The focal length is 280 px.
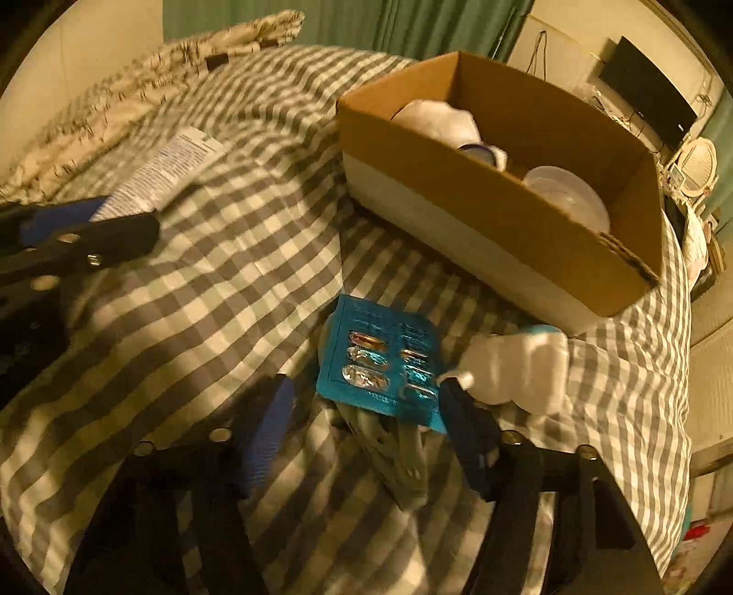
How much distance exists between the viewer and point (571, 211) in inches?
4.83

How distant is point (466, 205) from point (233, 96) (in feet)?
0.936

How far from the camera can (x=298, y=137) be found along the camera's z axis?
209 mm

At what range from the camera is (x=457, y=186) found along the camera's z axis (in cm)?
13.4

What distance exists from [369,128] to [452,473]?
0.622 ft

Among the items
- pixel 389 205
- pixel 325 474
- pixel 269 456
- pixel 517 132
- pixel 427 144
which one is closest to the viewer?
pixel 269 456

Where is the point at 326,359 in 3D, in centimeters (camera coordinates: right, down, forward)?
(-1.8, 2.4, 12.9)

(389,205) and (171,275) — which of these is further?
(389,205)

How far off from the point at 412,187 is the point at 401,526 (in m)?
0.177

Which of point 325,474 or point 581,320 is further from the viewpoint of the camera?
point 581,320

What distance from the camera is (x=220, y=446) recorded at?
0.067 meters

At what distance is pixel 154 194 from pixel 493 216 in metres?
0.164

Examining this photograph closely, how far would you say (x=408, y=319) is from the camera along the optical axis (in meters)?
0.176

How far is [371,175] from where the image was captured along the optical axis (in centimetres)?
17.4

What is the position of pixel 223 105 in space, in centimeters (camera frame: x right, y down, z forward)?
(-16.0, -22.6, 22.6)

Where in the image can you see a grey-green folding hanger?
[393,452]

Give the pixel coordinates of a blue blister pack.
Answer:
(383, 359)

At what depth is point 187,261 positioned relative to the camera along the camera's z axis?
0.397 ft

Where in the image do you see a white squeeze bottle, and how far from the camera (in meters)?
[522,370], 0.113 meters

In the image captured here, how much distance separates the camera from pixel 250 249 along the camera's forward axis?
5.98 inches
